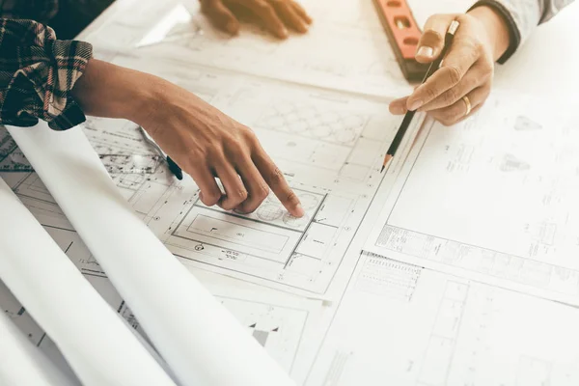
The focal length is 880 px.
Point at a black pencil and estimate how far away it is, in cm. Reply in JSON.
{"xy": [427, 76], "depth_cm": 85.8}
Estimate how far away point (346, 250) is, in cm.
73.8
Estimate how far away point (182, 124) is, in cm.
78.0
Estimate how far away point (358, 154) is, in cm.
82.9
